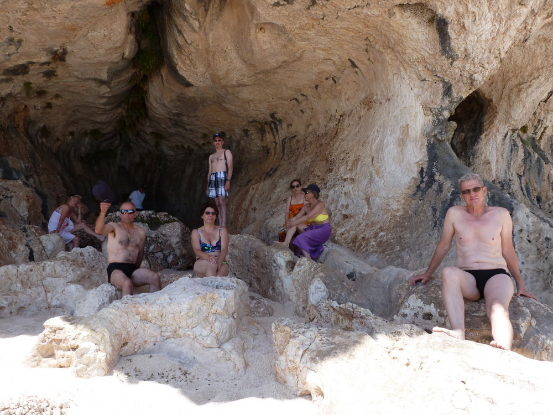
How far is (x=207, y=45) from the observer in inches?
223

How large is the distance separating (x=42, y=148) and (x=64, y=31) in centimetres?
303

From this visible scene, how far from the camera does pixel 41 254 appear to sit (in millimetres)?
4977

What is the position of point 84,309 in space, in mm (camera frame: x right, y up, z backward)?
(-1469, -776, -3570)

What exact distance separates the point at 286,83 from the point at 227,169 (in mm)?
1390

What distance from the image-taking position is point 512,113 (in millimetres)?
5738

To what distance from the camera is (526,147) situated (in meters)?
5.98

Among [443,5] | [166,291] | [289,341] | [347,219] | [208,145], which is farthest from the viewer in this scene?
[208,145]

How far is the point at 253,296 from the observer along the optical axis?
14.0 ft

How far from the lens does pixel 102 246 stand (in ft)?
18.1

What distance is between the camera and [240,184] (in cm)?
788

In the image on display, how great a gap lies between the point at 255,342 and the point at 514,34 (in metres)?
3.88

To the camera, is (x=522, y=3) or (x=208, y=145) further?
(x=208, y=145)

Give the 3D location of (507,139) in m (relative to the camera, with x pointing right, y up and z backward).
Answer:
(2.89, 0.85, -5.84)

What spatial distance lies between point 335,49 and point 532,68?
2.37 m

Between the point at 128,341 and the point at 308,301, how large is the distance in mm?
1402

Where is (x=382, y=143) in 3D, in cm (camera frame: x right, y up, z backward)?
(118, 71, -521)

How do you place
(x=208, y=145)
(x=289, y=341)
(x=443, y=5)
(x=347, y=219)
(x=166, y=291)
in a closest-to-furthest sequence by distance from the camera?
1. (x=289, y=341)
2. (x=166, y=291)
3. (x=443, y=5)
4. (x=347, y=219)
5. (x=208, y=145)

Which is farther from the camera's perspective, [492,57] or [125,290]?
[492,57]

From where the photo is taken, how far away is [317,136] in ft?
20.8

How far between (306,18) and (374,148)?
1.58 metres

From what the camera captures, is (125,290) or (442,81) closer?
(125,290)

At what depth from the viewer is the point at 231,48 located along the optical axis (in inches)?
222
